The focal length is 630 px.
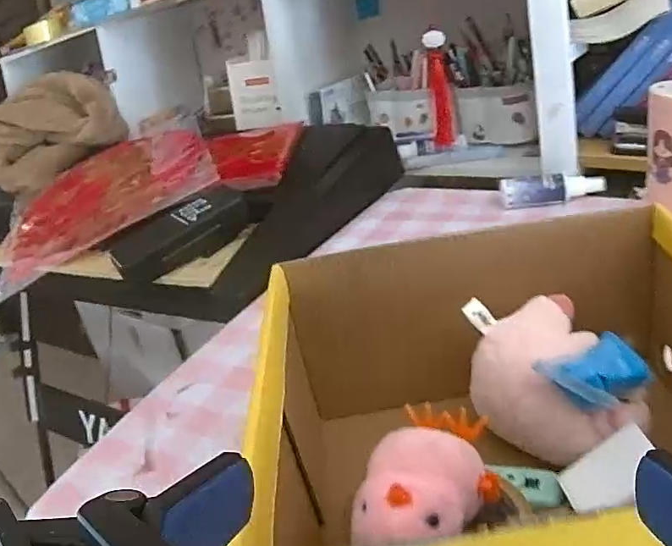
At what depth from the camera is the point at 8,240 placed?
0.836 meters

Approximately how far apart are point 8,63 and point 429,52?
102.2 centimetres

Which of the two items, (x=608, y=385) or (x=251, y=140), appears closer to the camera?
(x=608, y=385)

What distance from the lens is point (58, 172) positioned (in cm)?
99.9

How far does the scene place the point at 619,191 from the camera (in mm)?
671

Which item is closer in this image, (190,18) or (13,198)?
(13,198)

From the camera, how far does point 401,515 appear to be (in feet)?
0.749

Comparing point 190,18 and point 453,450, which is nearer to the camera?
point 453,450

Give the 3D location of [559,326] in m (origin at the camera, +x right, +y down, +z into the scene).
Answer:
(0.117, 0.028, 0.319)

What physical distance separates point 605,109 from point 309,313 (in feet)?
1.645

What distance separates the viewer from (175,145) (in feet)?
2.931

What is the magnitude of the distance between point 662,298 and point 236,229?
44.9 cm

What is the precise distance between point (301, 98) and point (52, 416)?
83.7 centimetres

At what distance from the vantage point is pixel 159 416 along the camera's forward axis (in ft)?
1.467

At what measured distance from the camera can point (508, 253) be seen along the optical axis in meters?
0.354

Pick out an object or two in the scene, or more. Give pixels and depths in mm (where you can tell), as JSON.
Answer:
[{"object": "keyboard stand", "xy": [31, 366], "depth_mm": 1232}, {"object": "green clip", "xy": [526, 483]}, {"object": "blue wing", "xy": [609, 365], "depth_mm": 283}]

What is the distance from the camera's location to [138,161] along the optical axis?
90.4cm

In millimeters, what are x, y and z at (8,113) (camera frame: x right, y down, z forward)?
(-610, -292, 1023)
